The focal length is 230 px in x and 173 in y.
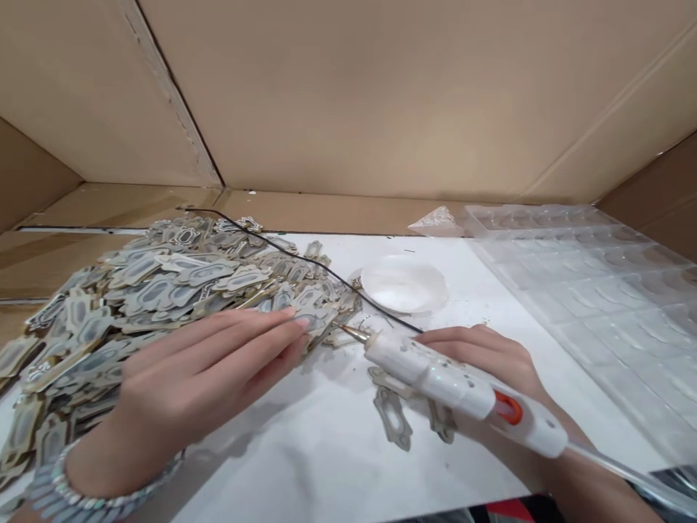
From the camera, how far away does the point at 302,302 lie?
256mm

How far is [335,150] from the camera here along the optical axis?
44.7cm

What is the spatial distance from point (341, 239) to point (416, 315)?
214mm

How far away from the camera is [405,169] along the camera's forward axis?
1.533 feet

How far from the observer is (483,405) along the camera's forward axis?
115mm

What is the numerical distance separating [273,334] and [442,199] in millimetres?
556

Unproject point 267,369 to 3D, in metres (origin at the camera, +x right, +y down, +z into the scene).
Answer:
(-0.052, 0.093, 0.154)

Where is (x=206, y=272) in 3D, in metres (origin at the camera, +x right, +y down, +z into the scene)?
(-0.144, 0.014, 0.244)

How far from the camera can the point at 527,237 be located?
426mm

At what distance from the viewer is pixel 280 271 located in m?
0.33

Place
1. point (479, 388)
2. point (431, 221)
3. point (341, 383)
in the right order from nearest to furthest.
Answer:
point (479, 388), point (341, 383), point (431, 221)

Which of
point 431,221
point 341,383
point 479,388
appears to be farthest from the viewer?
point 431,221

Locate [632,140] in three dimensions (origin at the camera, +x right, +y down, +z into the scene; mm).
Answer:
(568, -323, 414)

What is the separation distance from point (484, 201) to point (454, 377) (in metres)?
0.59

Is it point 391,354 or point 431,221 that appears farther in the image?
point 431,221

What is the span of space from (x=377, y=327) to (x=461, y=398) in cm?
17.9

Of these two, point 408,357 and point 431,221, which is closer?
point 408,357

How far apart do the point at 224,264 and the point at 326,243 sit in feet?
0.60

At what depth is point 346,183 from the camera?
1.608ft

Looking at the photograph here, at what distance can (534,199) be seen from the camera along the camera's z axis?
55.3 cm

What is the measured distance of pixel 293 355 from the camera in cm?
16.5

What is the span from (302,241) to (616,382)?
19.17 inches
